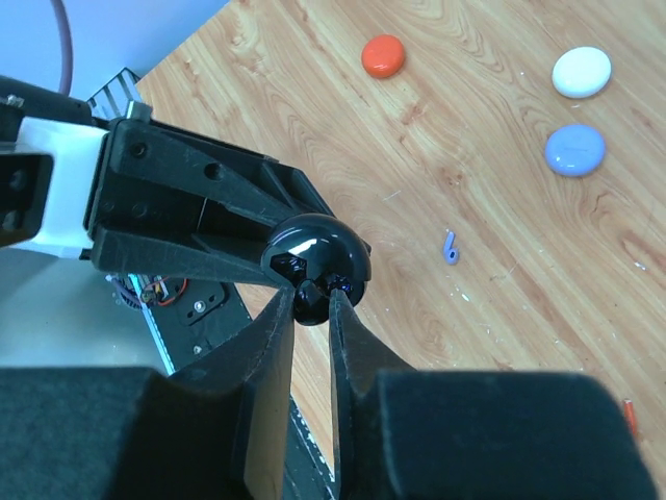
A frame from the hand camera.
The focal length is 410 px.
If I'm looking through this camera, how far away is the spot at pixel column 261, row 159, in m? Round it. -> About 0.22 meters
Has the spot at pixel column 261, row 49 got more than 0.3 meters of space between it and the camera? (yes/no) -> Yes
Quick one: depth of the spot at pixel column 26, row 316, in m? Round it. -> About 0.59 meters
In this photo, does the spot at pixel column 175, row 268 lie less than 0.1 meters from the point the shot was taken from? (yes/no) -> No
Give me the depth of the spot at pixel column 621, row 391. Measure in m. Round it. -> About 0.35 meters
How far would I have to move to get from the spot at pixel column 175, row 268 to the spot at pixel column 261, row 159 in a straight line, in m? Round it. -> About 0.07 meters
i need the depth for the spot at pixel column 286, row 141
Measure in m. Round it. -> About 0.50 meters
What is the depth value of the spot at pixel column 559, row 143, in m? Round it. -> About 0.38 meters
